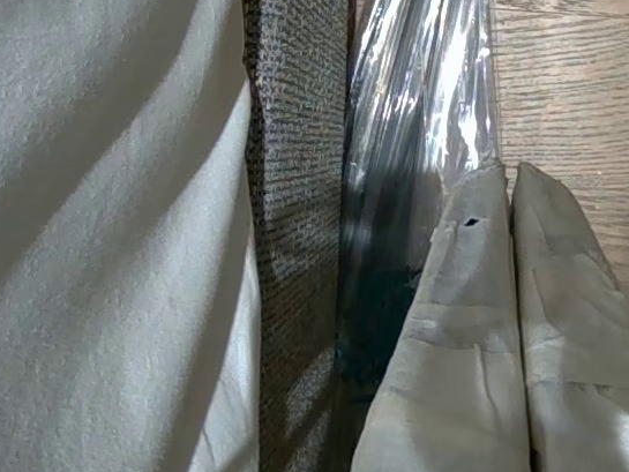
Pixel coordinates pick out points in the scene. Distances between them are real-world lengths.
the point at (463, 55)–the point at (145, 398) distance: 42.6 cm
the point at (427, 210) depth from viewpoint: 53.5 cm
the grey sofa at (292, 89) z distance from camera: 32.1 cm
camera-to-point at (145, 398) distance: 18.7 cm
